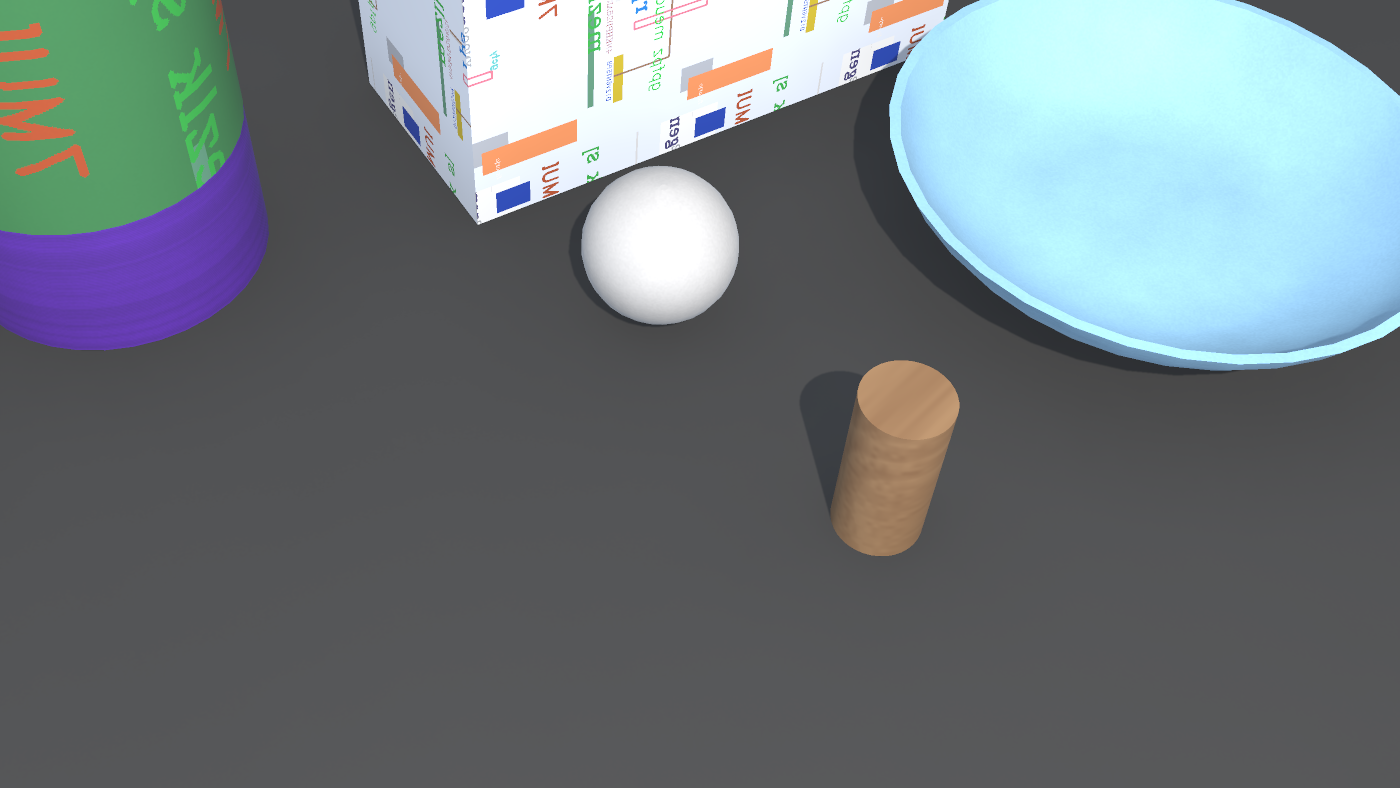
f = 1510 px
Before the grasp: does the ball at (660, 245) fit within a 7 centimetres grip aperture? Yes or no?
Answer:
yes
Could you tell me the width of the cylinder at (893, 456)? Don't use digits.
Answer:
two centimetres
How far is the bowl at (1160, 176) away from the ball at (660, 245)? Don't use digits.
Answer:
sixteen centimetres
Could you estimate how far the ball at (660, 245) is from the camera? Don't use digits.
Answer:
thirty-six centimetres
